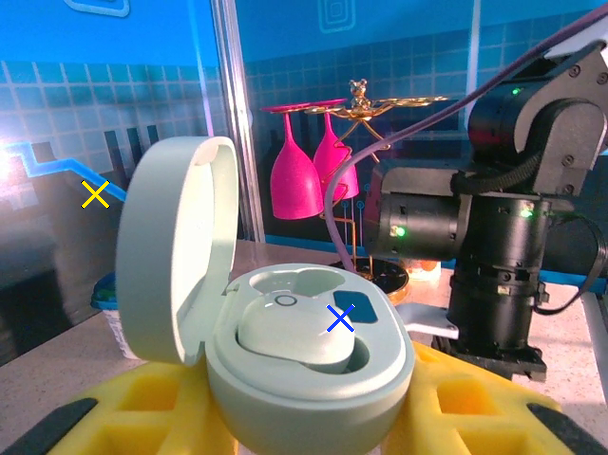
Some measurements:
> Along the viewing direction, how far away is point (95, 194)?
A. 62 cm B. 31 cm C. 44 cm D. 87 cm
A. 62 cm
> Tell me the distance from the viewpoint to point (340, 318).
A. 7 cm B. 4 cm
A. 7 cm
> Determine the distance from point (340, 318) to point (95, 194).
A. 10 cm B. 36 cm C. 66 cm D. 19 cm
C. 66 cm
